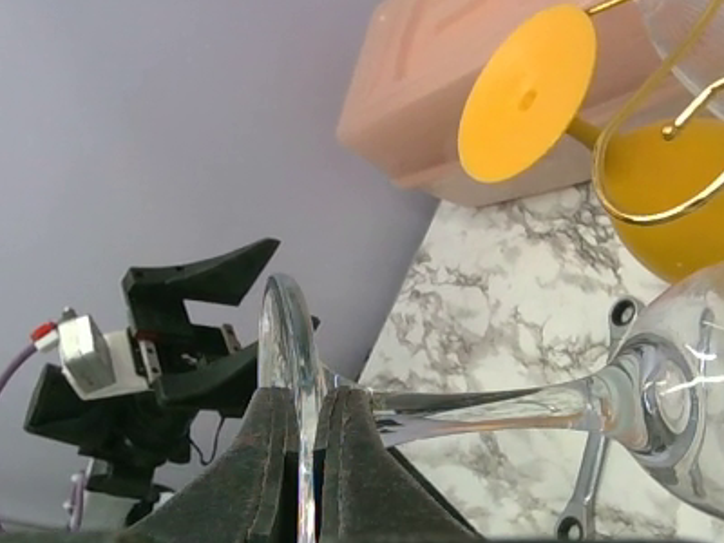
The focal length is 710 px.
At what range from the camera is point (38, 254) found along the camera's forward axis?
85.2 cm

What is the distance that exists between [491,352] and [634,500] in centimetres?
25.3

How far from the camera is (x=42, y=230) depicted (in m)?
0.849

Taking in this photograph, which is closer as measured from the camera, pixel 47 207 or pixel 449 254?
pixel 47 207

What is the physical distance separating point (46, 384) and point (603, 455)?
461 millimetres

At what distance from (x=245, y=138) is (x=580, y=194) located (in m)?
0.426

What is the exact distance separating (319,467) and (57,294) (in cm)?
85.9

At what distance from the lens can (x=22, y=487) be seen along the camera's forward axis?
0.868 m

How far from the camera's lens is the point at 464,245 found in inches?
35.95

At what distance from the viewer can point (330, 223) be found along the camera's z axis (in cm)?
99.8

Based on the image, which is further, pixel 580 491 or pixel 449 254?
pixel 449 254

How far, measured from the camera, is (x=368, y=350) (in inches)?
41.96

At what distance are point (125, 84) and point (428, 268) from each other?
0.447m

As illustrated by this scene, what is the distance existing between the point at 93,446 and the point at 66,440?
0.027 metres

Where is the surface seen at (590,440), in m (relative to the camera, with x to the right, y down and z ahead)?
(0.202, 0.150, 0.624)

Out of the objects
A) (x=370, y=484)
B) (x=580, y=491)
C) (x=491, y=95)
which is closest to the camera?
(x=370, y=484)

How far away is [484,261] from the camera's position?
86.3cm

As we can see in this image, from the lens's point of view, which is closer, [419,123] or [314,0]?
[419,123]

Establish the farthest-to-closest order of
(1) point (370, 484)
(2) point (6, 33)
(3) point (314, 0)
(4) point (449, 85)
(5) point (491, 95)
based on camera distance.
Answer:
(3) point (314, 0)
(2) point (6, 33)
(4) point (449, 85)
(5) point (491, 95)
(1) point (370, 484)

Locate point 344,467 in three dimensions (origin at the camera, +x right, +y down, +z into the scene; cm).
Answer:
(-0.2, 2.6, 9.3)

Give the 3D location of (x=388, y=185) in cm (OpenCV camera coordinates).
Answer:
(3.7, -12.1, 102.0)

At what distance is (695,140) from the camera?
11.34 inches

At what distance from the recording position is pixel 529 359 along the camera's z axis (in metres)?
0.735
